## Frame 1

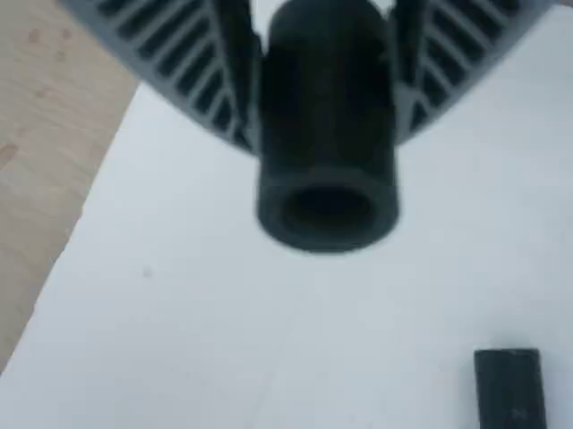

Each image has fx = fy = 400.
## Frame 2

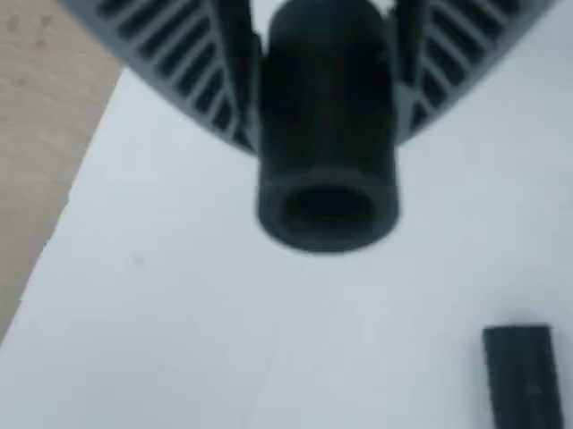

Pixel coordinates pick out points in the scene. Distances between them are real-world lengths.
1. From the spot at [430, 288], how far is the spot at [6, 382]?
Approximately 26.2 centimetres
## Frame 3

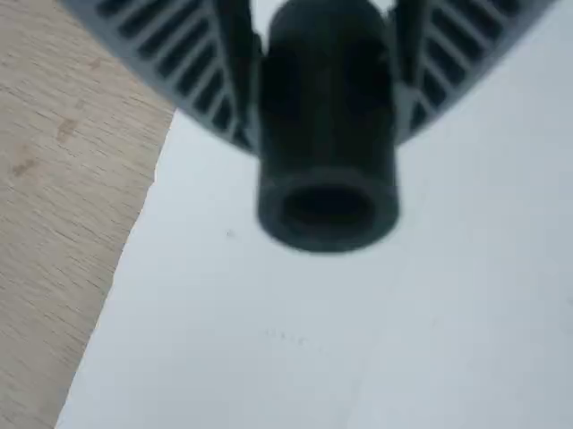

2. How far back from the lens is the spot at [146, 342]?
Approximately 23.3 centimetres
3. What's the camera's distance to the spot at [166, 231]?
Approximately 23.6 centimetres
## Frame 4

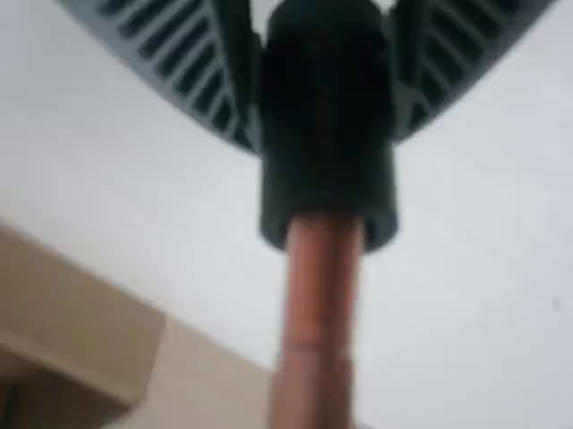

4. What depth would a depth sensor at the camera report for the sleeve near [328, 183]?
Approximately 7.0 centimetres
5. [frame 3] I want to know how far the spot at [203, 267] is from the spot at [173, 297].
Approximately 2.4 centimetres
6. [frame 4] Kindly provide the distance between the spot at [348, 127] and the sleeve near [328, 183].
Approximately 1.1 centimetres
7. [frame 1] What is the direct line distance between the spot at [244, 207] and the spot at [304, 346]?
Approximately 10.0 centimetres
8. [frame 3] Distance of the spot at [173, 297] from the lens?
Approximately 23.6 centimetres
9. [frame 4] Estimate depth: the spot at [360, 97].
Approximately 7.4 centimetres
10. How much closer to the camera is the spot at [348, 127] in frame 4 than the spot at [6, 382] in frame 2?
15.7 centimetres
